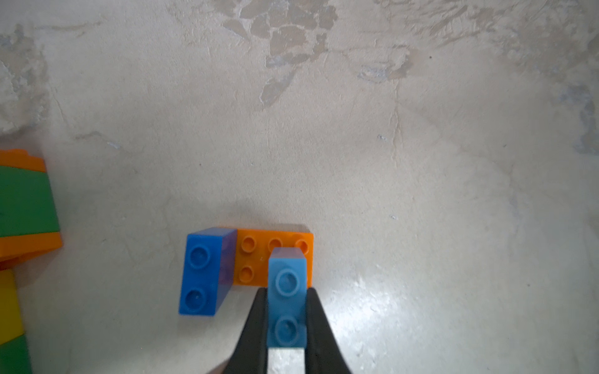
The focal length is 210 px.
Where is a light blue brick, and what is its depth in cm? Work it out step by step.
Position in the image: (288, 270)
Edge pixels: (267, 297), (305, 297)
Size in pixels = 305 - 267 = 38 px
True size ≈ 1.5 cm
Depth = focal length * true size / size in pixels = 210 * 1.5 / 38 = 8.3 cm
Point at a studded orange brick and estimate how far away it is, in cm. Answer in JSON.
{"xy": [256, 242], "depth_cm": 12.7}
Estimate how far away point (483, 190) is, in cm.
14.8
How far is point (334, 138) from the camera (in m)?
0.148
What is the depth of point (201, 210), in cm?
13.8
